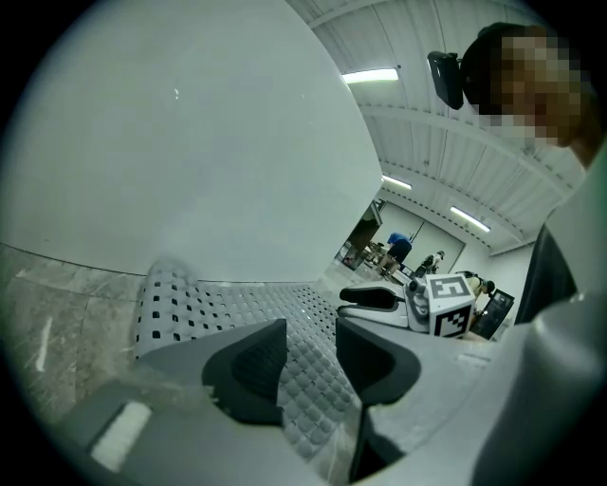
**Let me know the depth of point column 412, row 215.**
180.7 inches

**Point column 333, row 226 — depth?**
20.7 inches

**the camera and the white bathtub at column 191, row 143 more than 3.1 inches apart? True or false?**
True

**What's the depth to point column 203, row 267?**
10.9 inches

**I'm checking: point column 310, row 354 further than 6 inches from the camera? True or false?**
True

